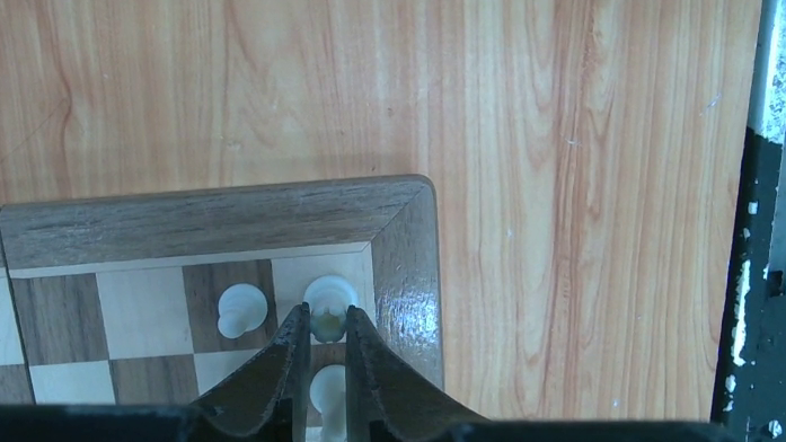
Q: How wide is the small white pawn @ x=243, y=305, so I know how far to open the claw?
A: Roughly 1.7 centimetres.
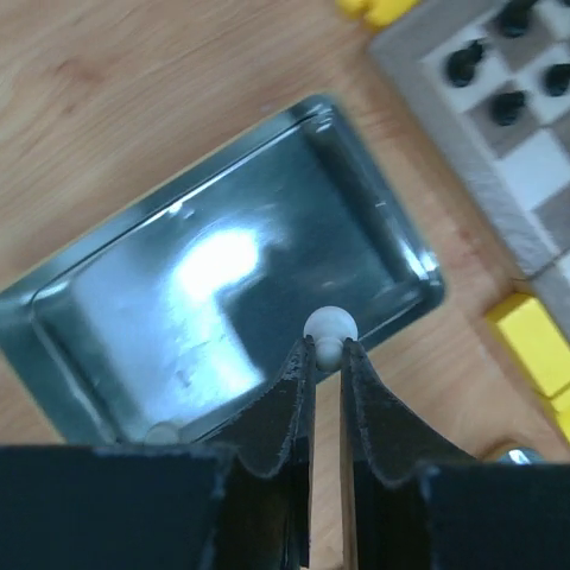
Q: How wide is the yellow block @ x=519, y=321, so I know how far to open the claw?
A: Roughly 2.6 centimetres.
